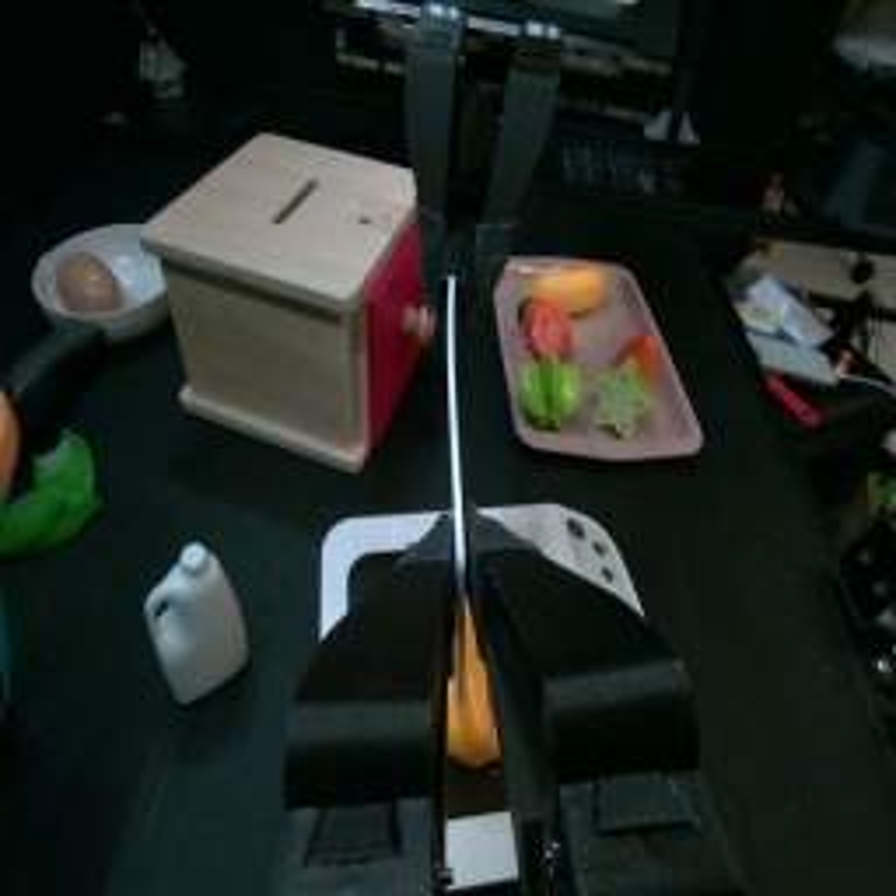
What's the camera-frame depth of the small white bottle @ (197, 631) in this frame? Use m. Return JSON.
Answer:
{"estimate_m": 0.274}
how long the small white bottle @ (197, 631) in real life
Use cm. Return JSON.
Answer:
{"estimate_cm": 6.2}
